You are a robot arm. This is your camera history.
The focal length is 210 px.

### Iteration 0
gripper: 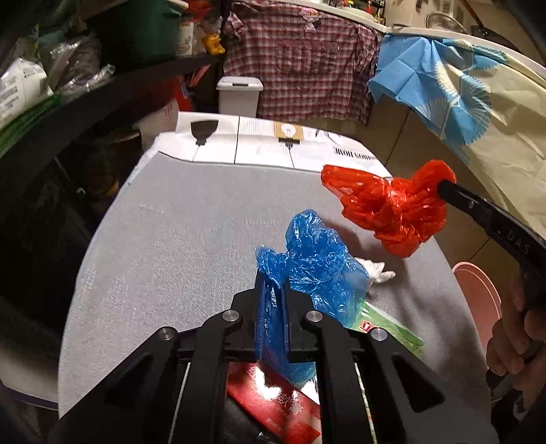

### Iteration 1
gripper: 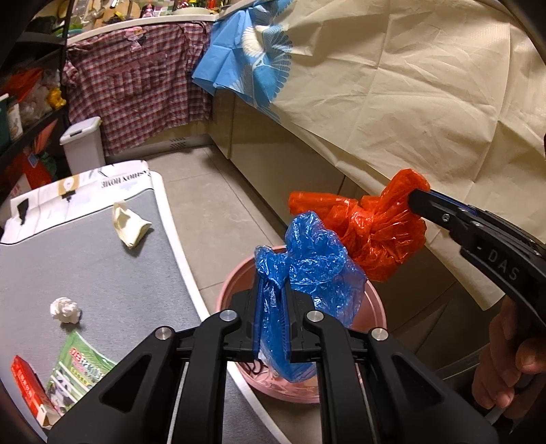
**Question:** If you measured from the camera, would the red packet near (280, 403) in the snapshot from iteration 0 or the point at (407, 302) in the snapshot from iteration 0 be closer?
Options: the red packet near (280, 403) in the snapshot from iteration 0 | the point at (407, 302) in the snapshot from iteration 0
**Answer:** the red packet near (280, 403) in the snapshot from iteration 0

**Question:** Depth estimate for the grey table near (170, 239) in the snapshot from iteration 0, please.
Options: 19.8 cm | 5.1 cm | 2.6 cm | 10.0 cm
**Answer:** 19.8 cm

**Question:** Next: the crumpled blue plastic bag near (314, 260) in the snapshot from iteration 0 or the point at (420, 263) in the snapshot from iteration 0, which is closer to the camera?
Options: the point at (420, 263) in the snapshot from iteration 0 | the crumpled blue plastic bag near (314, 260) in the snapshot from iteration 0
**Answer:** the crumpled blue plastic bag near (314, 260) in the snapshot from iteration 0

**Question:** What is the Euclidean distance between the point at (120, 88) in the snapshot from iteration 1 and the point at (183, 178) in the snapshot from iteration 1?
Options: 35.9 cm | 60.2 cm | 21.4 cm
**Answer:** 60.2 cm

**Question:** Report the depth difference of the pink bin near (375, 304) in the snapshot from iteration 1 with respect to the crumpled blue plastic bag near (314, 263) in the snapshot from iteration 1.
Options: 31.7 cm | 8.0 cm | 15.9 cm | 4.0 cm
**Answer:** 15.9 cm

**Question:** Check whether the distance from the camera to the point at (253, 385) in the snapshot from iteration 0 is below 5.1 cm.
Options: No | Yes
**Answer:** No

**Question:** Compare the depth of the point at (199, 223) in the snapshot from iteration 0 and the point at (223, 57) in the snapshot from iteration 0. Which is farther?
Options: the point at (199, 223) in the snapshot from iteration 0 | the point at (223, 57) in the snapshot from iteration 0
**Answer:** the point at (223, 57) in the snapshot from iteration 0

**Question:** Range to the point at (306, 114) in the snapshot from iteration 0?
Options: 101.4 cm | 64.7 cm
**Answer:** 101.4 cm

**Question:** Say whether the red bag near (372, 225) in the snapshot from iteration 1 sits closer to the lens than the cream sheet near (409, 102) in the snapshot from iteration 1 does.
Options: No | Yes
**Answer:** Yes

